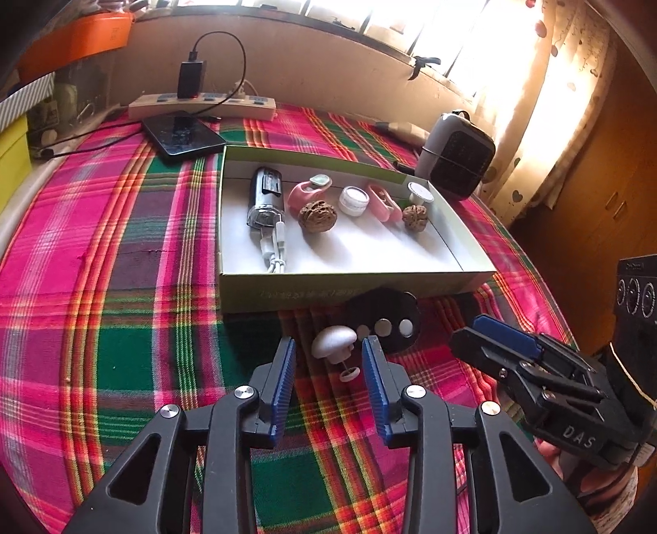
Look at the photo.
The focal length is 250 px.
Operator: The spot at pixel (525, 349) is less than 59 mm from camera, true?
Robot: nope
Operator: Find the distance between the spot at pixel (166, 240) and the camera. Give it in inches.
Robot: 6.0 in
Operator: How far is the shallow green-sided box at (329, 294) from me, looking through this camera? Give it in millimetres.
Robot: 147 mm
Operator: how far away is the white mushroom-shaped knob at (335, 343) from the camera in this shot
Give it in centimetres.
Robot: 13.0 cm
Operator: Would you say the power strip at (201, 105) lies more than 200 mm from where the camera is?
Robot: yep
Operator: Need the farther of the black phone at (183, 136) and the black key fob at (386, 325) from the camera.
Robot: the black phone
